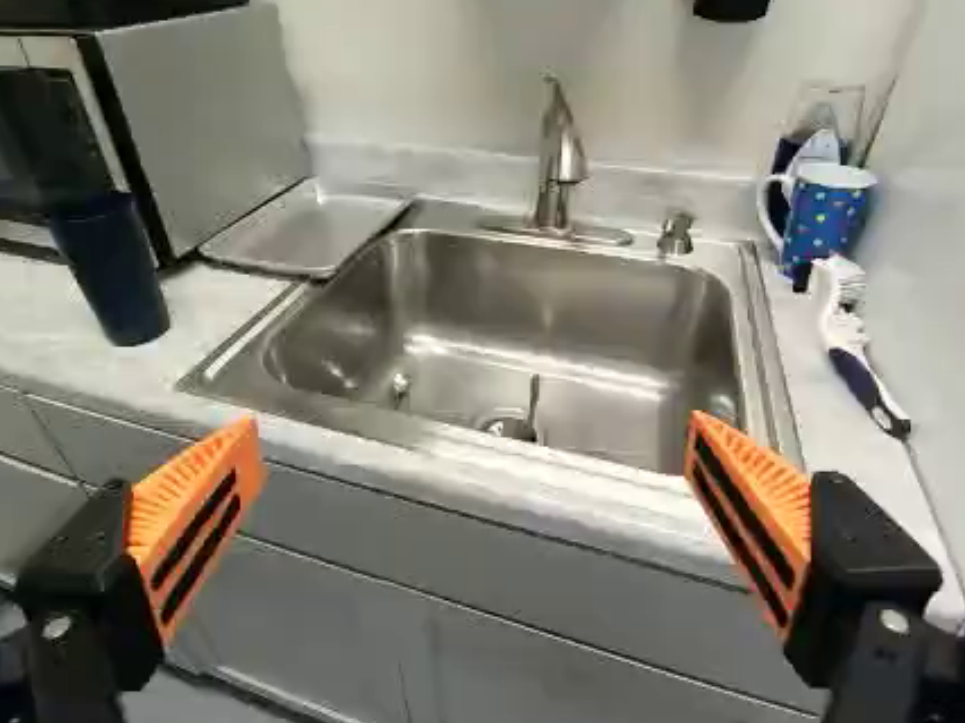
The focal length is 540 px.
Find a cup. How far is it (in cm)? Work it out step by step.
Position in the image: (109, 273)
Opposite edges: (84, 193), (140, 342)
Size in the image = √((140 - 84)² + (342 - 193)²) = 159 px
Actual size ≈ 17.9 cm
Distance = focal length · actual size / size in the image = 540 · 17.9 / 159 = 60.8 cm
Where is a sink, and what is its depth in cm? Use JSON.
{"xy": [517, 307], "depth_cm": 90.1}
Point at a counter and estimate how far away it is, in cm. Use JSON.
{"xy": [7, 325], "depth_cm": 68.2}
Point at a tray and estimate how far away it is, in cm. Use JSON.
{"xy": [304, 227], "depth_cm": 90.8}
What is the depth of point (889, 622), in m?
0.103
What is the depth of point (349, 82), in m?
0.969
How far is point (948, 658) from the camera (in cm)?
10.1
